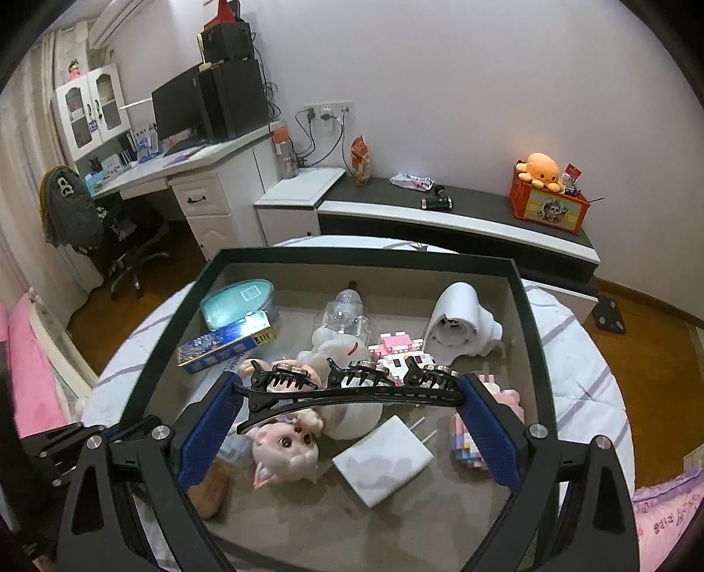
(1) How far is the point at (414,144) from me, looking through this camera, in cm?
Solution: 105.2 cm
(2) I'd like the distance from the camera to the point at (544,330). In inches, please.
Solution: 8.1 in
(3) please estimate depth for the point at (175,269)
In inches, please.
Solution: 62.1 in
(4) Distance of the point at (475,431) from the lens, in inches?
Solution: 3.4 in
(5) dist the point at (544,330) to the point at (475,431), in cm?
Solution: 18.1 cm
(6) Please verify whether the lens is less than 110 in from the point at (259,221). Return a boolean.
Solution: true
